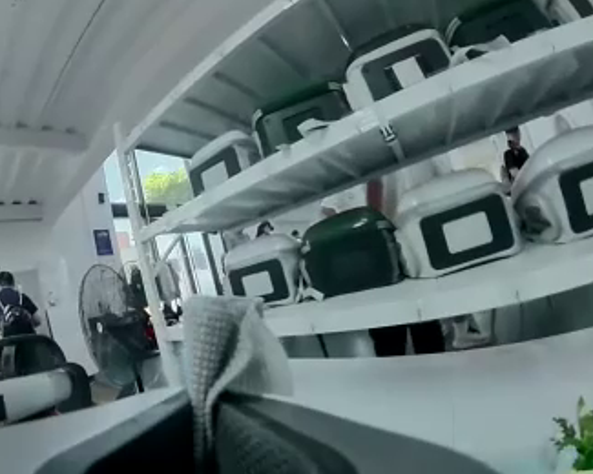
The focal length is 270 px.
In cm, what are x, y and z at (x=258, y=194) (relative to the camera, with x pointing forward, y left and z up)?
(103.1, 13.9, 16.3)

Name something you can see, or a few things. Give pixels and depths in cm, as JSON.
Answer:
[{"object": "grey waffle cloth", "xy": [227, 356], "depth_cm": 9.1}]

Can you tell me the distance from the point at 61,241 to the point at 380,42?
4275 mm

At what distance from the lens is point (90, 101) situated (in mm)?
1808

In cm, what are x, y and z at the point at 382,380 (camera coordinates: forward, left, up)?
(103.4, -35.8, -54.3)

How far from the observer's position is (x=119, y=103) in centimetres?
183.4

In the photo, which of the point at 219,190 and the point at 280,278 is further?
the point at 280,278

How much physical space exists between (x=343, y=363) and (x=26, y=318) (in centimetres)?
240.4

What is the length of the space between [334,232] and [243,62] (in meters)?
0.65

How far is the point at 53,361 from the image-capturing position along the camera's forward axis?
678 mm

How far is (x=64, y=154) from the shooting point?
2000 mm

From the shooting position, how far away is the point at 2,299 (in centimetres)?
152.7

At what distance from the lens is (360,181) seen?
4.100 ft

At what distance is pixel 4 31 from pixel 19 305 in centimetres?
222.5

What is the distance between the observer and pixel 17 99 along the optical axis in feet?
4.27

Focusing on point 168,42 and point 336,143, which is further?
point 168,42

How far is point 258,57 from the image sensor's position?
87.2cm

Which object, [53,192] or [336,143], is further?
[53,192]
